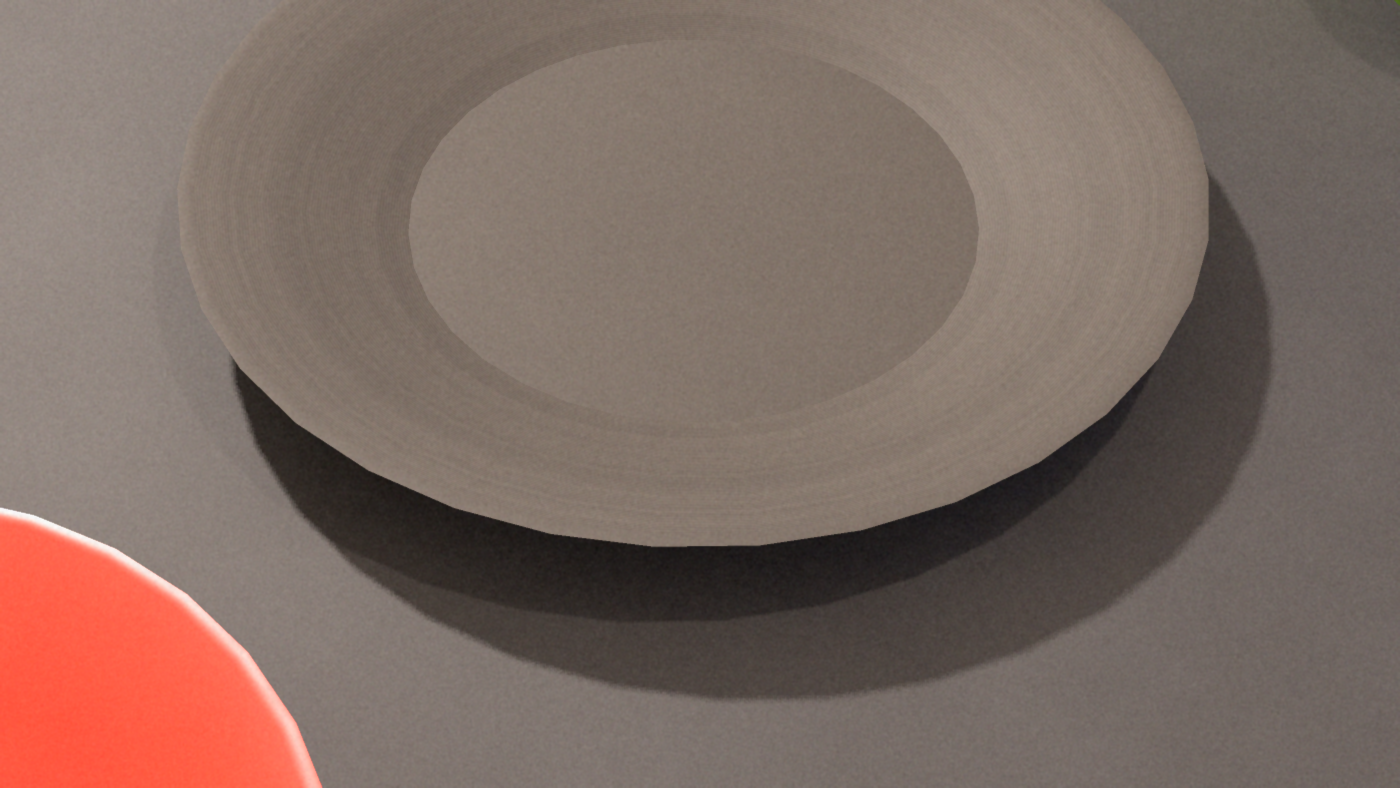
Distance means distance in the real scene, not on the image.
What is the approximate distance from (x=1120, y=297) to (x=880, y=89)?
89 mm

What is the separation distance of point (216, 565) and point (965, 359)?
145 millimetres

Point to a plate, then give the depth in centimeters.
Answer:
(694, 248), 46.4 centimeters

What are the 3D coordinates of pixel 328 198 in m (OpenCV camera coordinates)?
(-0.075, -0.040, 0.464)

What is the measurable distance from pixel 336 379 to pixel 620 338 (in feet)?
0.189

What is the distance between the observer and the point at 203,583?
0.408m

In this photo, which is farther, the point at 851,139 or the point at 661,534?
the point at 851,139

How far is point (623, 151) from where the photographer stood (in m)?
0.484

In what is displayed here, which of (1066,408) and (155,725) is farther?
(1066,408)

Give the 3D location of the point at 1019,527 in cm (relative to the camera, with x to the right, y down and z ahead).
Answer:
(5.8, 2.4, 41.8)

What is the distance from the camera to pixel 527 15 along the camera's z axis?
509mm

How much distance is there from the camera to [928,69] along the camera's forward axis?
1.637 feet

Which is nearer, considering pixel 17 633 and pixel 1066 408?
pixel 17 633

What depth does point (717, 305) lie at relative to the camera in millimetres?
452

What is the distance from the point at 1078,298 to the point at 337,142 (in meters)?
0.156

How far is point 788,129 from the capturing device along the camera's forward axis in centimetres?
49.0

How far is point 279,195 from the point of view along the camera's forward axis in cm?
45.9

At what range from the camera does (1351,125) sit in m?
0.499
